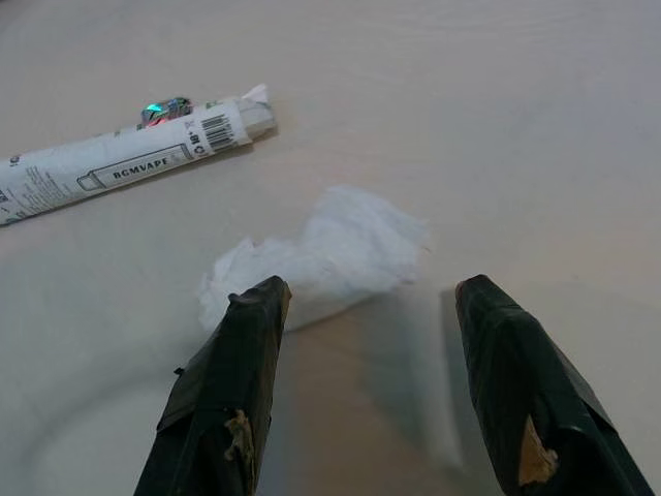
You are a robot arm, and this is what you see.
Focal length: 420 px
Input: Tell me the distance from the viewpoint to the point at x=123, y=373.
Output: 119 mm.
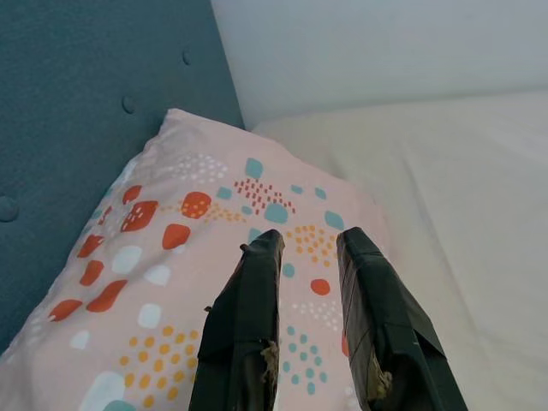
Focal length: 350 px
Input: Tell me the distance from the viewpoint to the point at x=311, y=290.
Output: 306 mm.
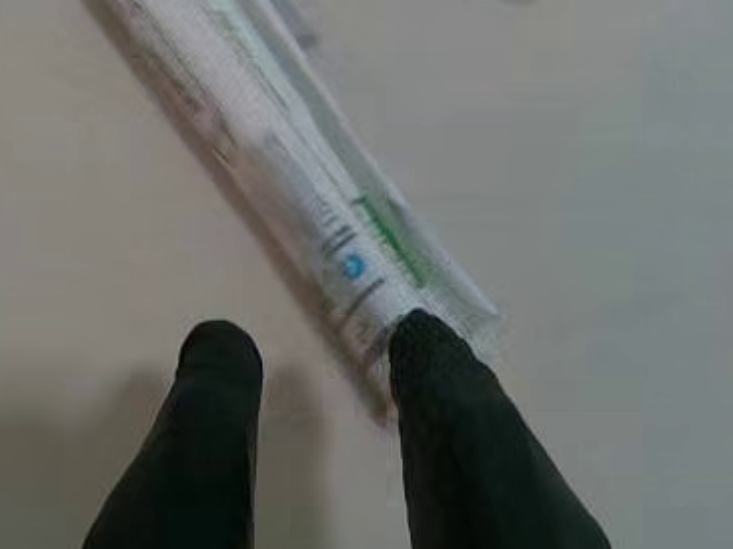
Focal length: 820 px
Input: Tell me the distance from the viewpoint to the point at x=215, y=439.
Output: 76 mm.
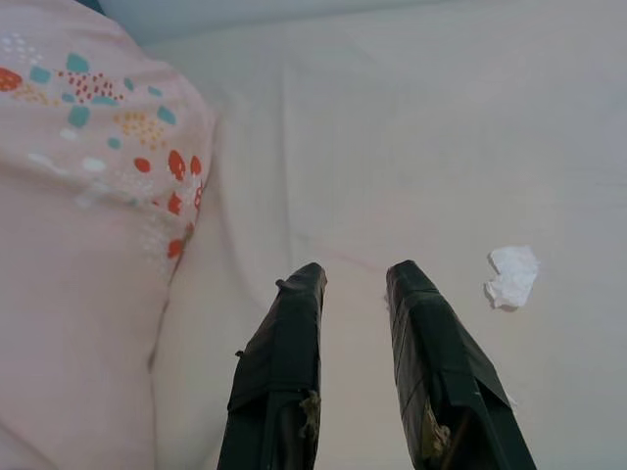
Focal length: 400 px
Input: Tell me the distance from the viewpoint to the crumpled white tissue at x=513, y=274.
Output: 369 mm.
